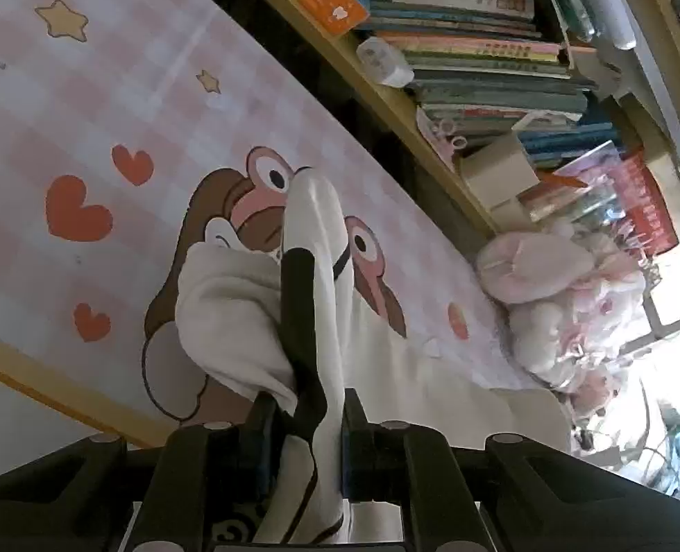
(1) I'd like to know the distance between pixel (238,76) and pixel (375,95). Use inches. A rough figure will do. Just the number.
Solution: 6
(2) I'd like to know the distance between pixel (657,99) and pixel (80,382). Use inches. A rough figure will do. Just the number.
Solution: 26
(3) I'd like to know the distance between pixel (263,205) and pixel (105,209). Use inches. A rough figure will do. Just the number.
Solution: 4
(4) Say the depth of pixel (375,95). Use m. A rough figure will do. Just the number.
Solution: 0.46
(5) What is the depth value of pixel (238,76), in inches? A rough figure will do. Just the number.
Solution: 14
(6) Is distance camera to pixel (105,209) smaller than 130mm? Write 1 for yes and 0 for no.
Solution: 0
